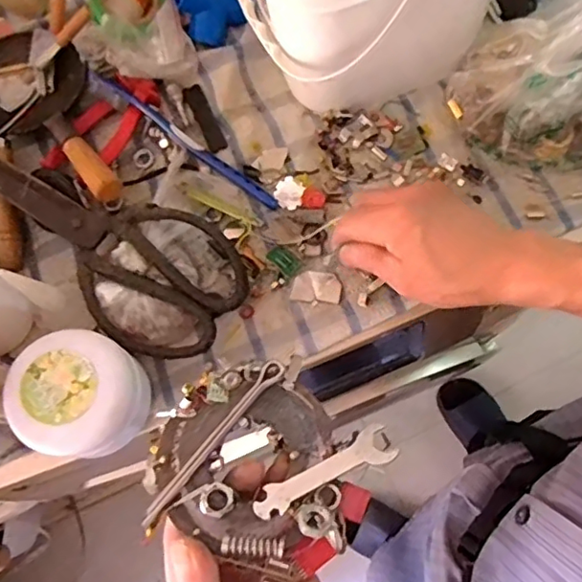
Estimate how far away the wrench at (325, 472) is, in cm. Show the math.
Edge pixels: (256, 515), (387, 439)
Physical size parallel to the image plane ≈ 8.3 cm
Size in the image = √((387 − 256)² + (515 − 439)²) = 151 px
Focal length ≈ 580 px
Depth = focal length × physical size ÷ size in the image = 580 × 8.3 ÷ 151 = 31.9 cm
